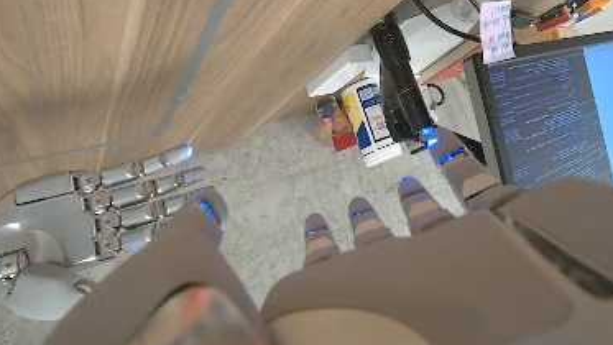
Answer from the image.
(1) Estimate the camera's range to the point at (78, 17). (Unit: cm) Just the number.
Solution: 29.9
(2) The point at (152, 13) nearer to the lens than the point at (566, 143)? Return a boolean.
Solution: true
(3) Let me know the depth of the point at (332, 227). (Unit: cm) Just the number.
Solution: 111.6
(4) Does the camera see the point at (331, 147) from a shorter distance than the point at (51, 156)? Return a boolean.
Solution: false
